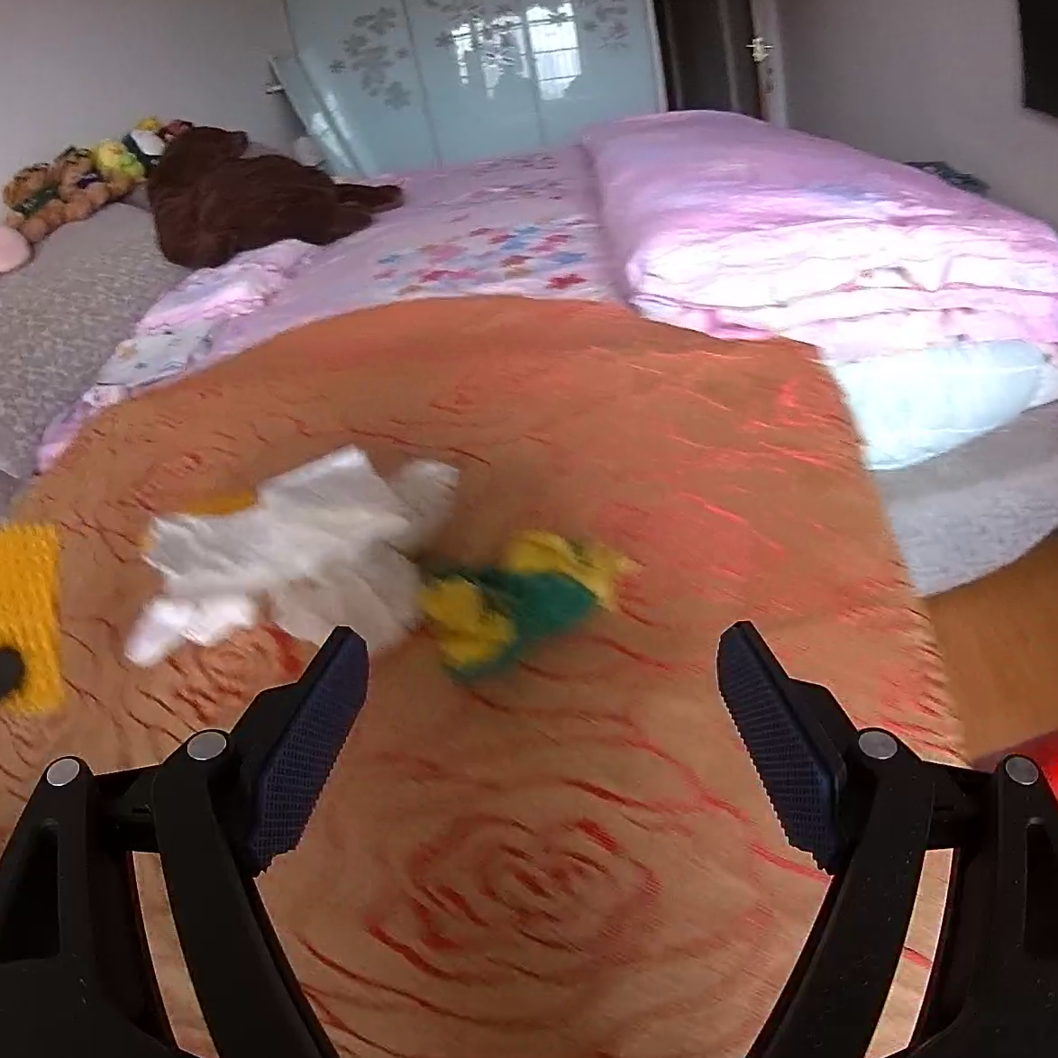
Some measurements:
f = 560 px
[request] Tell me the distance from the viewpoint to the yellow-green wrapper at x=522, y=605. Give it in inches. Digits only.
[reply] 7
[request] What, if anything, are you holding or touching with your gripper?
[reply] I am not holding anything between my jaws.
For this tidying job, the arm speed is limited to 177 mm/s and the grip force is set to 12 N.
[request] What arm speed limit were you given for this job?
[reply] The arm speed limit is 177 mm/s.
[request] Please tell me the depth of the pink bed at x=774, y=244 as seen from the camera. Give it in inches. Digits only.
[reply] 22
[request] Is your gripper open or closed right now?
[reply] My gripper is open.
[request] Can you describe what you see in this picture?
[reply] I see a bedroom with a pink-covered bed, folded bedding and stuffed toys, and in front of my gripper an orange-brown cloth with a crumpled white item and a blurry yellow and green item on it.
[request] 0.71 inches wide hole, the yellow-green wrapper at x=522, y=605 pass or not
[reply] no
